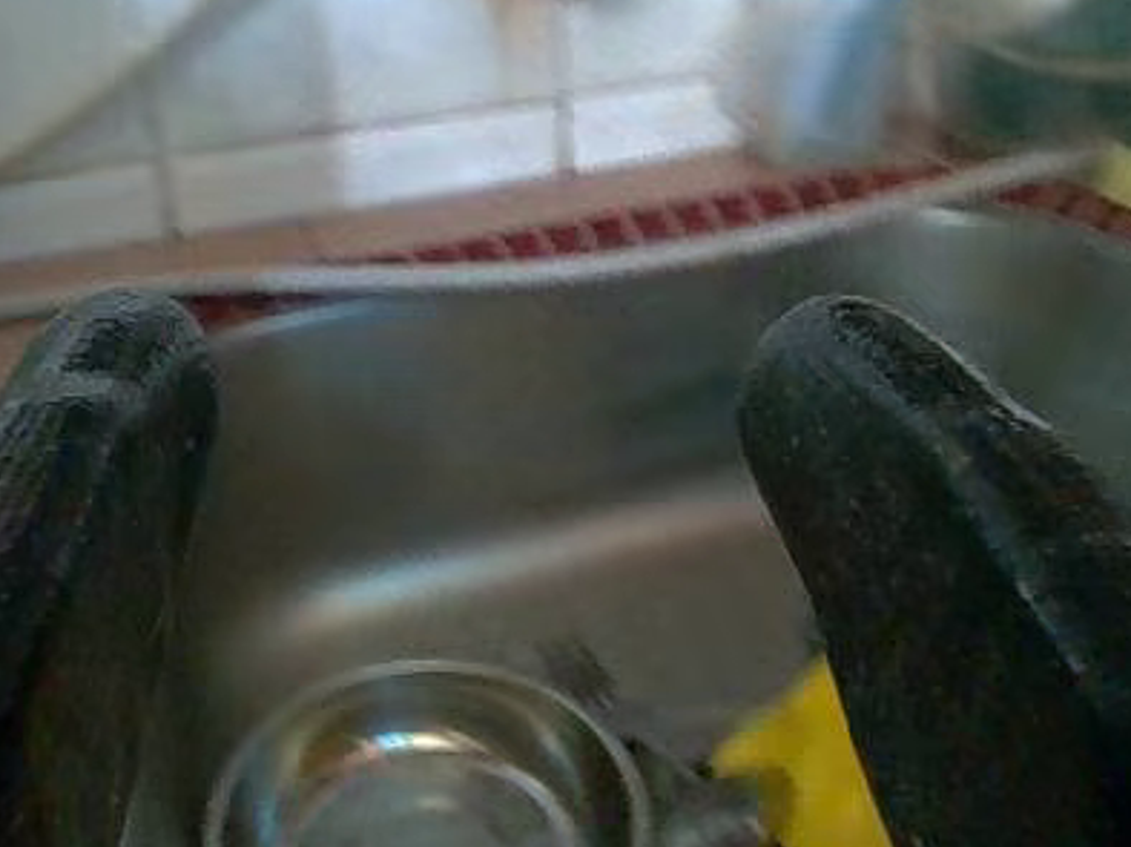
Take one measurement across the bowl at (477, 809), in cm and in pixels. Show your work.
Physical size ~ 14.3 cm
Endpoints: (208, 809), (650, 809)
Apparent size = 650 - 208 = 442 px
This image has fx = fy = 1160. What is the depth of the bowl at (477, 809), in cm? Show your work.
Distance = focal length * physical size / apparent size = 1160 * 14.3 / 442 = 37.5 cm
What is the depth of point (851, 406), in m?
0.087
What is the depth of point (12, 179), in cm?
48.5
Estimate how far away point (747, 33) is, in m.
0.517
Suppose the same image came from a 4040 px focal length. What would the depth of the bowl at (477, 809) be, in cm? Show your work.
Distance = focal length * physical size / apparent size = 4040 * 14.3 / 442 = 130.7 cm
